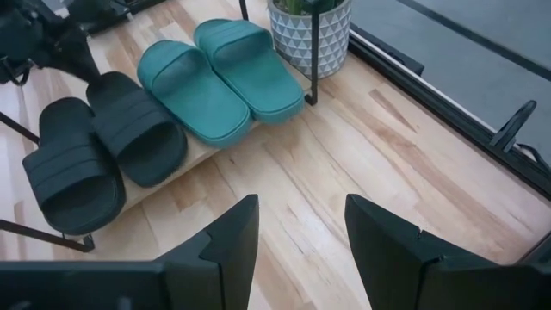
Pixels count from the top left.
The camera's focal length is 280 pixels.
To aim straight at the teal slide seen at (x=236, y=43), how far up or down in the gripper frame should the gripper travel? (in millimetres) Roughly is fine.

Up 67 mm.

Euclidean distance, fingertips → the black slide seen at (x=142, y=136)? (in millimetres) Roughly is fine.

322 mm.

Lateral offset direction of the teal slide seen at (x=236, y=43) relative to the TCP: left or right?

Left.

Depth to the teal slide seen at (x=236, y=43), please. (in millimetres) Roughly is fine.

419 mm.

